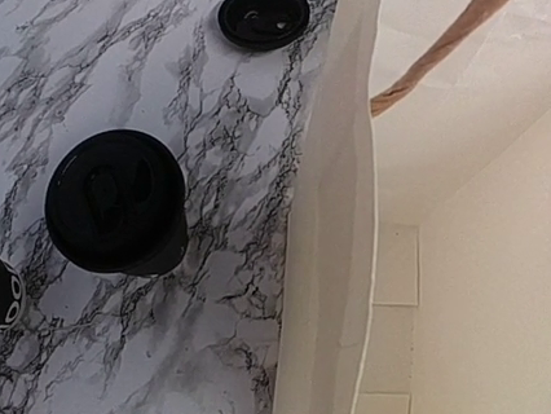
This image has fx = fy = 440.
What's the depth to the takeout coffee at pixel (127,219) in mm?
Answer:
229
Let me know the depth of the spot at pixel (13,312). Report lengths in mm.
Answer:
303
Is the spot at pixel (131,247) or the spot at pixel (124,333) the nearer one?
Answer:
spot at pixel (131,247)
Camera-to-spot at pixel (245,43) range in mm?
Answer:
398
Compare the depth of the spot at pixel (226,66) and the spot at pixel (229,258); which is closer to the camera?
Answer:
spot at pixel (229,258)
distance camera the spot at pixel (250,118)
Report lengths in mm.
Answer:
389
